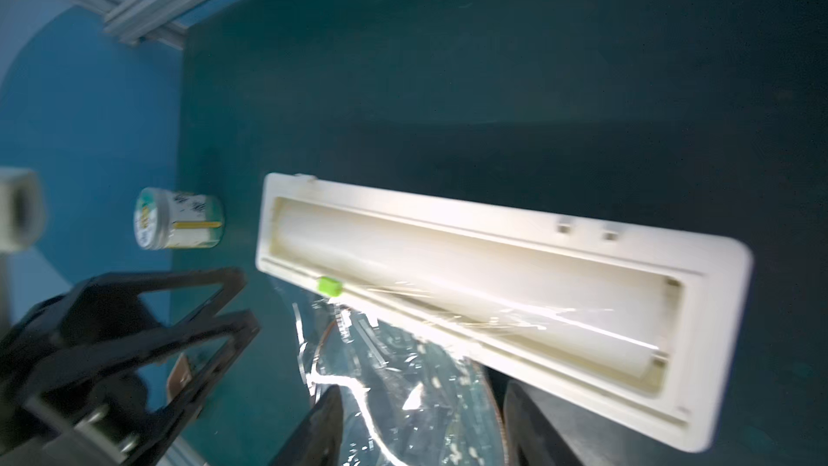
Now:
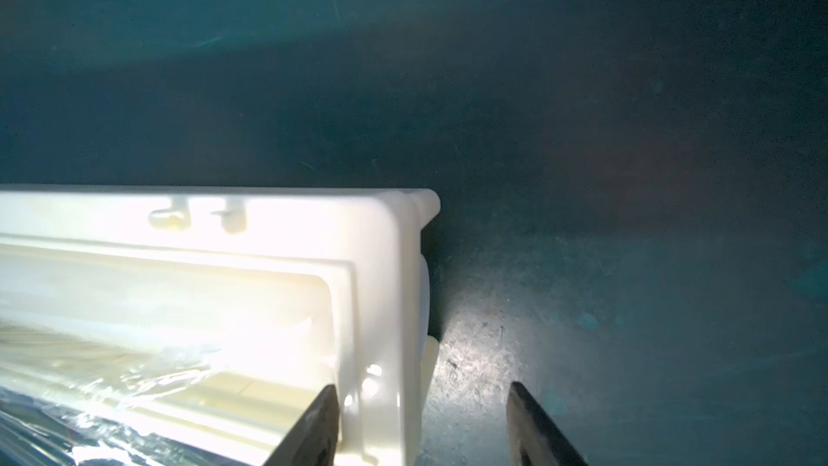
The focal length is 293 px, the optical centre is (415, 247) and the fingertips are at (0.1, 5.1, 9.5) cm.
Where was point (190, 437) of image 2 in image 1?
[505, 365]
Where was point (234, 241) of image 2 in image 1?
[609, 248]
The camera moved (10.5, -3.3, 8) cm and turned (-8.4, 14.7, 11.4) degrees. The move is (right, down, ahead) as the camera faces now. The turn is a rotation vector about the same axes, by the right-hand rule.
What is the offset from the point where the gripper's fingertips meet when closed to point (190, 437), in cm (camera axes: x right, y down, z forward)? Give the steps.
In image 1: (505, 365)
Lens distortion: small
Corrected for the turn = (505, 365) rotated by (8.4, -14.7, -11.4) degrees = (441, 302)
Shift in x = 441 - 190 = 251 px
Pixels from centre = 441 - 415 = 26 px
Depth = (focal length * move right - pixels from centre * move ahead) / shift = (293 * 10.5 - 26 * 8) / 251 = (3076.5 - 208) / 251 = 2868.5 / 251 = 11.4 cm
Right of the camera ≈ -8.8 cm
Down from the camera ≈ 6.9 cm
From the fingertips = (right, down, depth) - fingertips = (-8.8, 6.9, 11.4) - (0.1, 5.1, 9.5) = (-8.9, 1.8, 1.9) cm
If I closed now, would that point be between the fingertips? no
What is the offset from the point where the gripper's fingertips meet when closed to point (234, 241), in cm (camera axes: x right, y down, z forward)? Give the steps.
In image 1: (609, 248)
Lens distortion: small
Corrected for the turn = (609, 248) rotated by (8.4, -14.7, -11.4) degrees = (510, 180)
Shift in x = 510 - 234 = 276 px
Pixels from centre = 510 - 415 = 95 px
Depth = (focal length * move right - pixels from centre * move ahead) / shift = (293 * 10.5 - 95 * 8) / 276 = (3076.5 - 760) / 276 = 2316.5 / 276 = 8.4 cm
Right of the camera = (x - centre x) * depth / focal length = (234 - 415) * 8.4 / 293 = -5.2 cm
Down from the camera = (y - centre y) * depth / focal length = (241 - 247) * 8.4 / 293 = -0.2 cm
From the fingertips = (right, down, depth) - fingertips = (-5.2, -0.2, 8.4) - (0.1, 5.1, 9.5) = (-5.3, -5.3, -1.1) cm
If I closed now, would that point be between the fingertips? no
